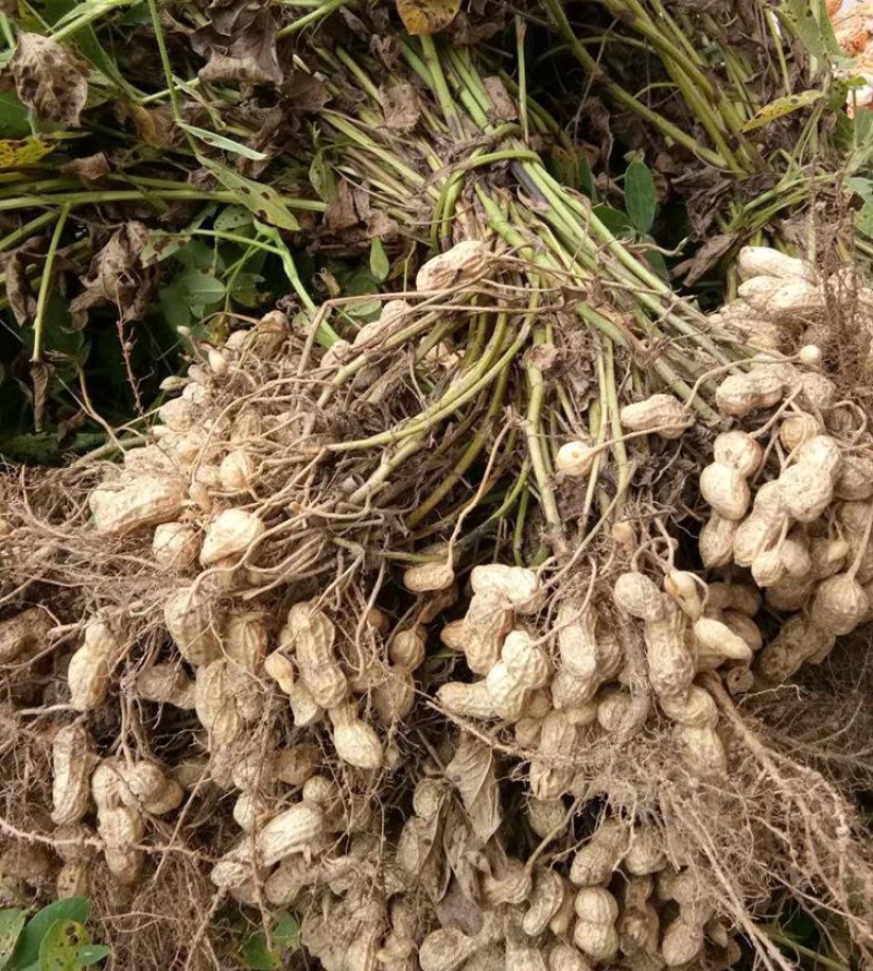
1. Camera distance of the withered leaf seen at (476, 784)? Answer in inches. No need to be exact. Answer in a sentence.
The estimated depth of the withered leaf seen at (476, 784) from the camera is 22 inches.
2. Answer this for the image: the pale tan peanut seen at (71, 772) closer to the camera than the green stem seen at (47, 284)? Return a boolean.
true
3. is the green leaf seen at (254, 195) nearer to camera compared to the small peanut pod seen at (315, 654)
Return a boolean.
false
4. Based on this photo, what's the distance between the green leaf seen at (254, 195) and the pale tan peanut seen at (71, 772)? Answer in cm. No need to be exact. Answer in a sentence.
The straight-line distance between the green leaf seen at (254, 195) and the pale tan peanut seen at (71, 772) is 25 centimeters.
